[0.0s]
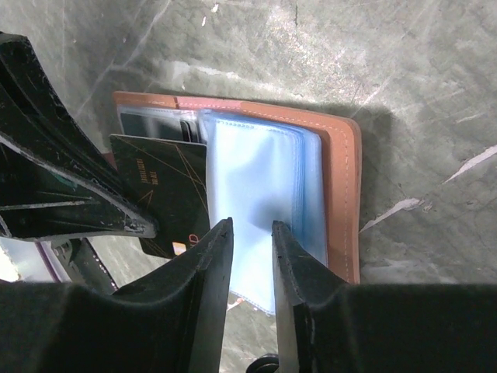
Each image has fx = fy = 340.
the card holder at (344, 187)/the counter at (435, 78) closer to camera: counter
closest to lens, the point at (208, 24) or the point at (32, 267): point at (208, 24)
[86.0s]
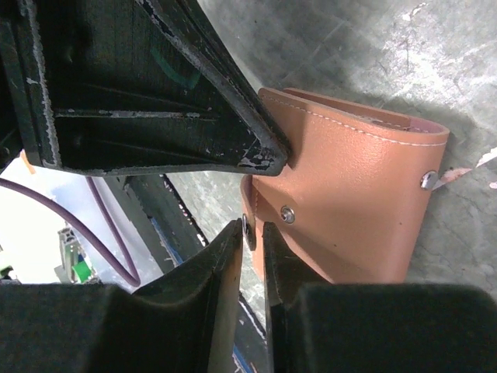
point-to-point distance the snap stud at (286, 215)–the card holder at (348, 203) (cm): 3.6
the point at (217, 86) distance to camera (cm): 10.5
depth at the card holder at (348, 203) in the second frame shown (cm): 12.2
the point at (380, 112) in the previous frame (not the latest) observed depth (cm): 10.9
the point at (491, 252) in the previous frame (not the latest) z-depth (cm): 10.1
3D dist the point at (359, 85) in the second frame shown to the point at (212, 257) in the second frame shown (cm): 8.1
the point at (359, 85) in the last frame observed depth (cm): 12.3
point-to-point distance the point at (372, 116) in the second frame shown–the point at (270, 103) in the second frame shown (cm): 4.2
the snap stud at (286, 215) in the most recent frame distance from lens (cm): 15.2
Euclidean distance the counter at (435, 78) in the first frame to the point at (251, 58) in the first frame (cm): 7.1
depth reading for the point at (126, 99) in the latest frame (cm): 10.8
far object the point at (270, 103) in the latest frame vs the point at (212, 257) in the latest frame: point at (270, 103) in the latest frame
